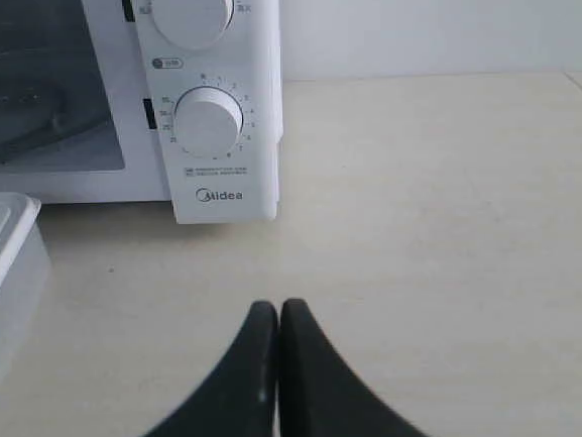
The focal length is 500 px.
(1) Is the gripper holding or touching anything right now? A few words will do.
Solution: No, nothing.
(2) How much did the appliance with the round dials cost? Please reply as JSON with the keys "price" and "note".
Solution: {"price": null, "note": "The photo doesn't show what it cost."}
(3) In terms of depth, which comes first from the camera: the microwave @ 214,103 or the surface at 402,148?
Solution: the microwave @ 214,103
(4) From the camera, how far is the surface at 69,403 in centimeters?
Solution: 29.9 centimeters
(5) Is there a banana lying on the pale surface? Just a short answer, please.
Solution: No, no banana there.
